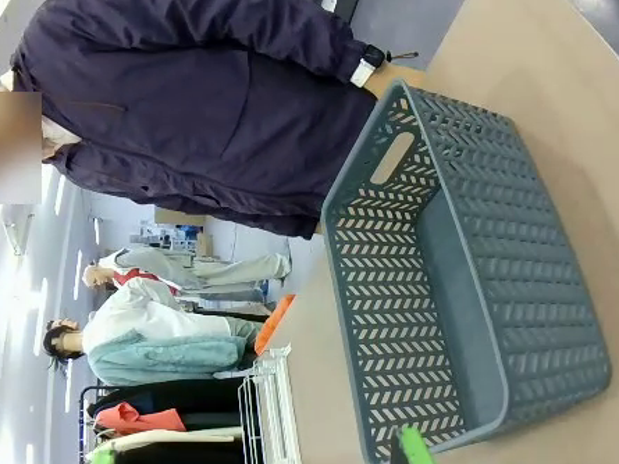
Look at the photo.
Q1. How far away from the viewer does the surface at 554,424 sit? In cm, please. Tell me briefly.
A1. In camera coordinates, the surface at 554,424 has a depth of 41.2 cm.

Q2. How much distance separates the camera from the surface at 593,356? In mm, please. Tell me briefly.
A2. Relative to the camera, the surface at 593,356 sits at a depth of 347 mm.

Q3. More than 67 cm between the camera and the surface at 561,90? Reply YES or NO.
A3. NO.

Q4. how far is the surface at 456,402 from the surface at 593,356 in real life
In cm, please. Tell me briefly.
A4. The surface at 593,356 and the surface at 456,402 sit about 21.1 cm from each other.

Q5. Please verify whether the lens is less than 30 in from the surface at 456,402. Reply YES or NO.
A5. YES.

